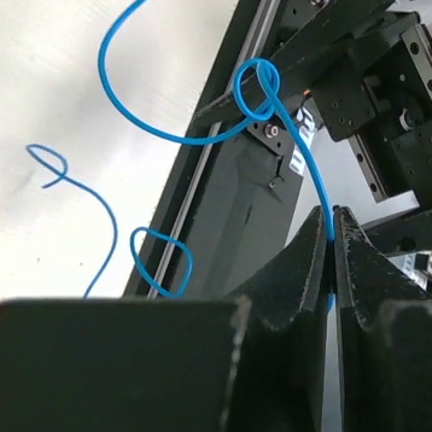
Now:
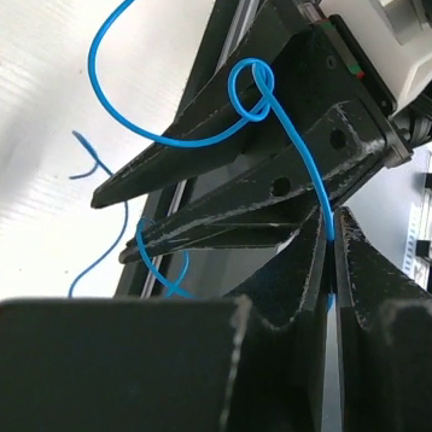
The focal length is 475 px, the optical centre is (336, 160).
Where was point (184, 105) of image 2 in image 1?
[200, 108]
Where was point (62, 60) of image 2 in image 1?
[89, 60]
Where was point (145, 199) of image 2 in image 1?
[158, 198]
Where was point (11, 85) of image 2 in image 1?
[41, 80]
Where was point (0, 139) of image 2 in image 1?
[28, 132]
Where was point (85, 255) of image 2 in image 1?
[99, 249]
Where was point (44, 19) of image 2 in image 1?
[75, 20]
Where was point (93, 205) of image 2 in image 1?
moved
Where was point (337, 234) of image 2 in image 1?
on the gripper
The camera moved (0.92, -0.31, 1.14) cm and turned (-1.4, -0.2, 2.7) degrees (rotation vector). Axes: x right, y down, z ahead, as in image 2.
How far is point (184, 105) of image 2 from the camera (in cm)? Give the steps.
Same point in image 1: (200, 108)
Lens distortion: small
With the camera's turn undone = (200, 108) rotated by (1.4, 0.2, -2.7) degrees = (199, 103)
Parallax in x = 199 - 184 = 15 px
Pixels from centre = 199 - 336 = -137 px
Depth = (focal length * move right - pixels from centre * move ahead) / parallax = (475 * 0.92 - (-137) * 1.14) / 15 = (437 - (-156.18)) / 15 = 593.18 / 15 = 39.5 cm
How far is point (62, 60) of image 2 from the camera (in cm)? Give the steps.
Same point in image 1: (89, 60)
Lens distortion: small
With the camera's turn undone = (89, 60) rotated by (1.4, 0.2, -2.7) degrees = (85, 60)
Parallax in x = 85 - 62 = 23 px
Pixels from centre = 85 - 336 = -251 px
Depth = (focal length * move right - pixels from centre * move ahead) / parallax = (475 * 0.92 - (-251) * 1.14) / 23 = (437 - (-286.14)) / 23 = 723.14 / 23 = 31.4 cm
